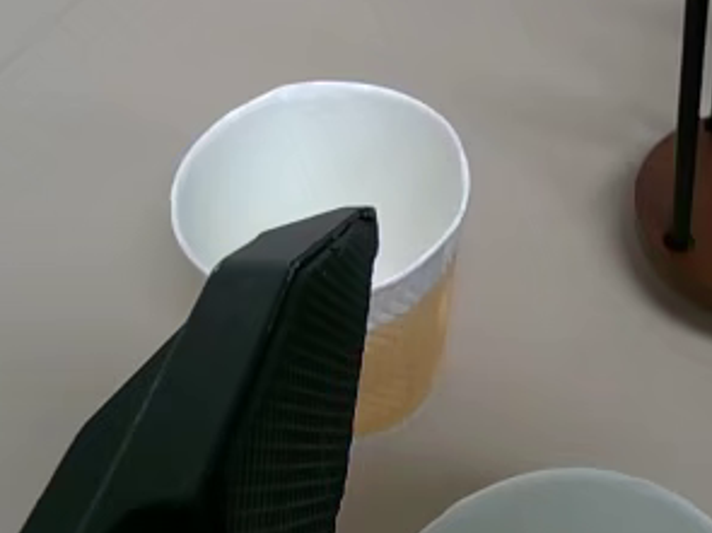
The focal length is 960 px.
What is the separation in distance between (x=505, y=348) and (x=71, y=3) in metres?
0.253

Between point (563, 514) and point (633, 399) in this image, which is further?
point (633, 399)

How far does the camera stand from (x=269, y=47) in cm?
39.3

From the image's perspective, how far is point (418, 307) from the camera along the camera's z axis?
0.752ft

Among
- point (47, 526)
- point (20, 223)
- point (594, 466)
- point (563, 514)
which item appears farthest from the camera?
point (20, 223)

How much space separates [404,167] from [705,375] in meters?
0.113

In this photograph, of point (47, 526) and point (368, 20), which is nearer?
point (47, 526)

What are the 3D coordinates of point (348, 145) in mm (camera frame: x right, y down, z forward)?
(-2, -33, 261)

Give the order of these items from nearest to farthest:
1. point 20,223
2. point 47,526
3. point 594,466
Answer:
point 47,526
point 594,466
point 20,223

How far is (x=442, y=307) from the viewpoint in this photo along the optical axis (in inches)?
9.72

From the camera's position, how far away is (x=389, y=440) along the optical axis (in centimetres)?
28.6

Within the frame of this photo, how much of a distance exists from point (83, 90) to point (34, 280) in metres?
0.092

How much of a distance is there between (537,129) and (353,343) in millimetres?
268

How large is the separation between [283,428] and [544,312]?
0.776 feet

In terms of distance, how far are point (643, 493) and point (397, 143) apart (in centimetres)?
11.8

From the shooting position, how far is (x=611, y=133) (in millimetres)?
341

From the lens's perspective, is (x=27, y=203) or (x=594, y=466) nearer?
(x=594, y=466)

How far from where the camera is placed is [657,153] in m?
0.322

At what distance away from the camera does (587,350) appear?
0.291m

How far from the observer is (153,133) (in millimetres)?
370

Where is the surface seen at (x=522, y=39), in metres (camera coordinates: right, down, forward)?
(0.067, -0.093, 0.379)

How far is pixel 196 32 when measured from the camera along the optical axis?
0.403 m

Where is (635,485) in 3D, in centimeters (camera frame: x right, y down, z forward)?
(5.1, 4.0, 17.2)
